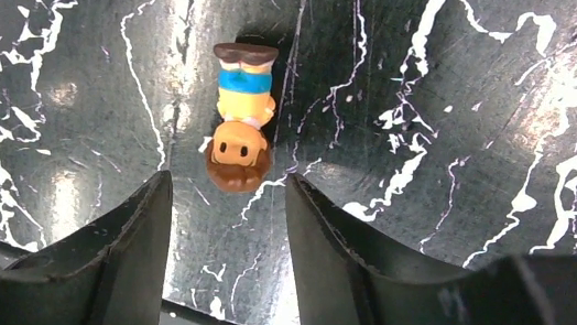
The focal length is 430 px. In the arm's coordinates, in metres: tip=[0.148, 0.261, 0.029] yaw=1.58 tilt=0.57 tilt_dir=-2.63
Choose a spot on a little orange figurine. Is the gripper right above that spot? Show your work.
Little orange figurine: at (237, 154)
Going straight down, the gripper lands at: (228, 182)
Gap right in the picture ≈ 0.003 m
Gap up in the picture ≈ 0.011 m
Picture right, in the arm's axes = (cos(yaw), sin(yaw)) = (cos(1.58), sin(1.58)) = (-0.009, 1.000)
Picture up, in the arm's axes = (-sin(yaw), cos(yaw)) = (-1.000, -0.009)
Move = gap right · picture right + gap up · picture up = 0.003 · (-0.009, 1.000) + 0.011 · (-1.000, -0.009) = (-0.011, 0.003) m
New position = tip + move = (0.148, 0.261) + (-0.011, 0.003) = (0.137, 0.264) m
Length of the move = √((-0.011)² + 0.003²) = 0.011 m
Lined up (within 0.02 m)? 0.011 < 0.02, so yes
